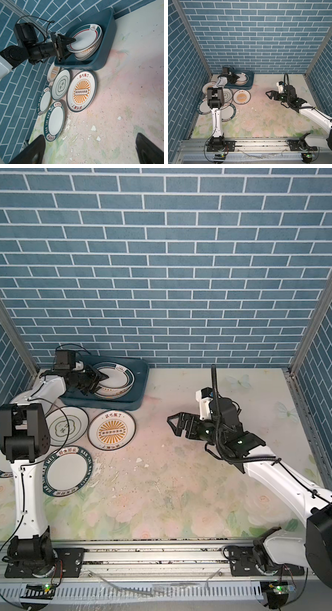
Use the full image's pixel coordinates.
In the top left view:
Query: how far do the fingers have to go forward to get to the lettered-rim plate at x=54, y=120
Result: The lettered-rim plate at x=54, y=120 lies ahead of the gripper tips, along the gripper axis, by 29.9 cm.
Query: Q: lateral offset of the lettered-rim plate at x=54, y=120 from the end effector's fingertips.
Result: The TCP must translate sideways to align with the lettered-rim plate at x=54, y=120, by 17.5 cm to the left.
